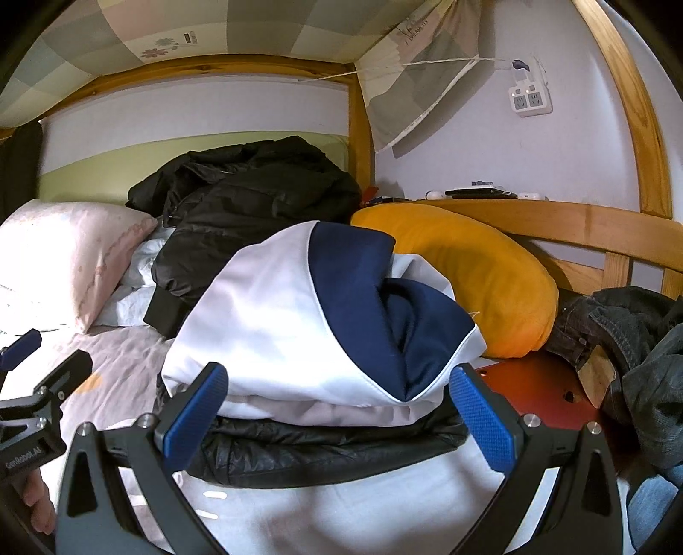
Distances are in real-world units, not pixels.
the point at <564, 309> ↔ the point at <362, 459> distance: 353 mm.
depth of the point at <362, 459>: 143 mm.
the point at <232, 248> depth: 468 mm.
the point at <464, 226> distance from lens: 353 mm.
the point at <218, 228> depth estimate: 462 mm.
